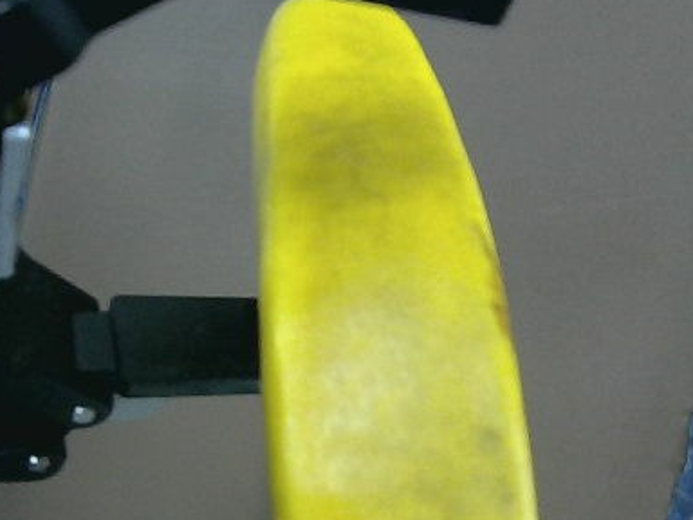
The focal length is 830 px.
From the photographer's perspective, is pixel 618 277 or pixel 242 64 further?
pixel 242 64

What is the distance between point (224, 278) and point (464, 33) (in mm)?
169

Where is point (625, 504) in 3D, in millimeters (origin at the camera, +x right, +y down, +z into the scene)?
(109, 96, 332)

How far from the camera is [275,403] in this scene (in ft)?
0.378

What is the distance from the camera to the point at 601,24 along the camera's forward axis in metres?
0.368

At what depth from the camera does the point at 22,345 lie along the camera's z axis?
5.82 inches

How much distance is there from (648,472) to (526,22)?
19.9 centimetres

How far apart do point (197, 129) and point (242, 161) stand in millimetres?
37

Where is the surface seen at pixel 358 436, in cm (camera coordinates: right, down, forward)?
(0.2, 2.4, 11.2)

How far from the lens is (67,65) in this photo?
4.45 inches

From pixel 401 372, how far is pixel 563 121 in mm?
276

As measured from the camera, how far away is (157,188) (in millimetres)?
463

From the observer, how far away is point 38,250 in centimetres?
49.6

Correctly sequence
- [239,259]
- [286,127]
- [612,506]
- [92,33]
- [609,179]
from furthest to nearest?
[239,259] → [609,179] → [612,506] → [286,127] → [92,33]

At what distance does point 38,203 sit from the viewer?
0.502 meters

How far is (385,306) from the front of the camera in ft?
0.395

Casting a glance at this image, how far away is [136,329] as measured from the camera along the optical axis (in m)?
0.172

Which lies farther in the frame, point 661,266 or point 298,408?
point 661,266

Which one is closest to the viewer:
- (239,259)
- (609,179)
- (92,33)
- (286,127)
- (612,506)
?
(92,33)

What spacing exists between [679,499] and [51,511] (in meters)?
0.328

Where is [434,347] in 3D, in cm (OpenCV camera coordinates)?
(1.2, 1.2, 11.9)

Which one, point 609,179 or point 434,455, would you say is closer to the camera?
point 434,455

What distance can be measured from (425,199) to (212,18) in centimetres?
36.7
